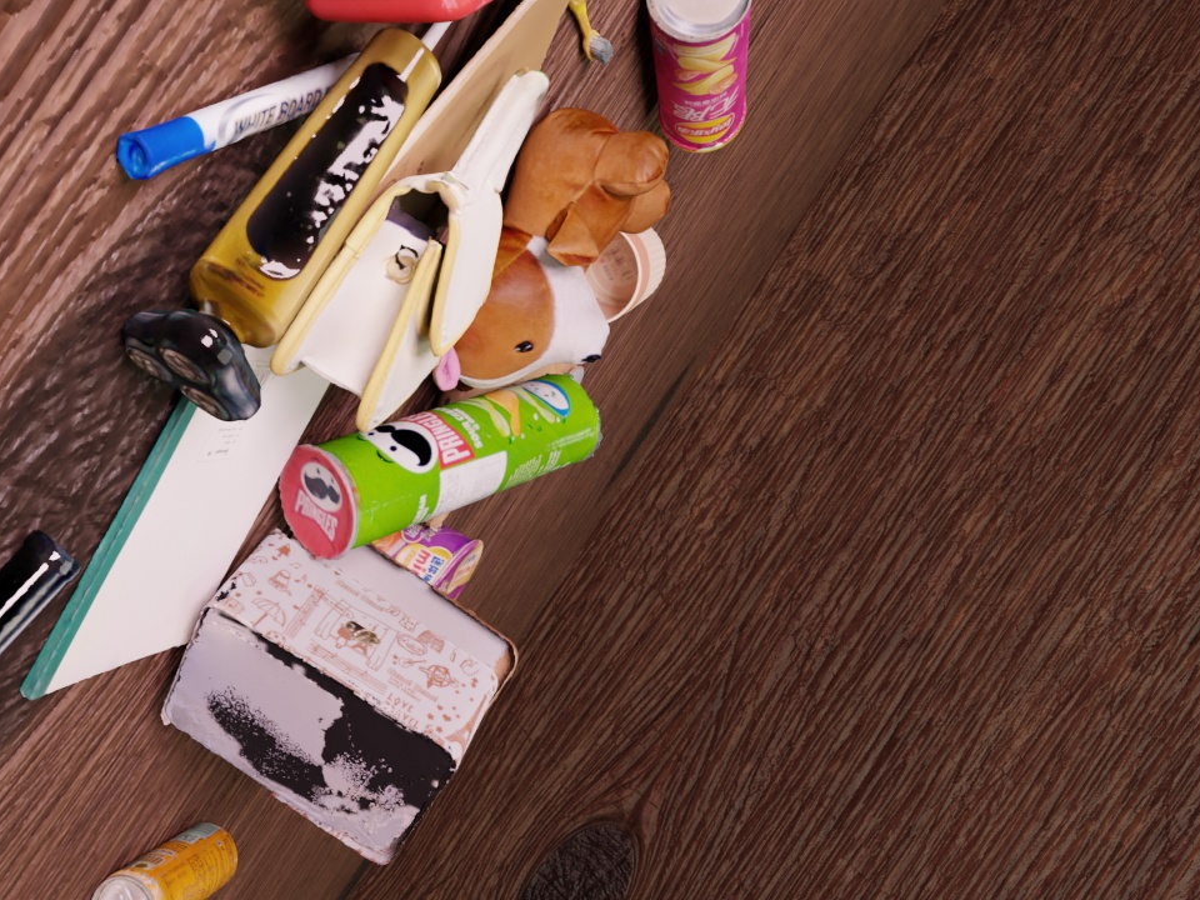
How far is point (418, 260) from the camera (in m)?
0.527
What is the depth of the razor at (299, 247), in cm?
44.7
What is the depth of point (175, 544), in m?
0.603
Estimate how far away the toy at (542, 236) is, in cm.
73.8
